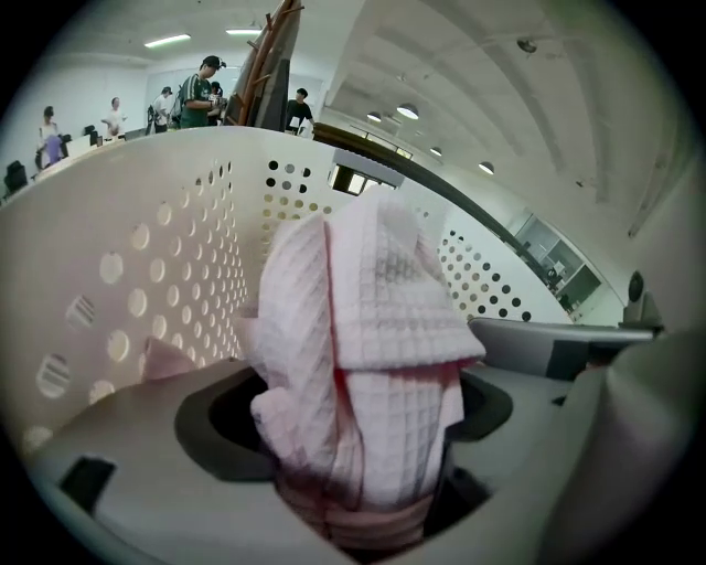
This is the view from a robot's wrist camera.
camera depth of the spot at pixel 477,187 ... 478.5 cm
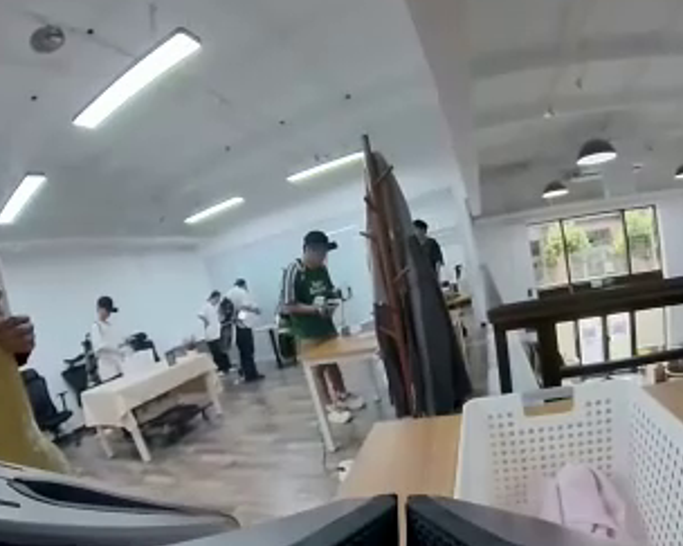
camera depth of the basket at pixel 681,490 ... 19.4 cm
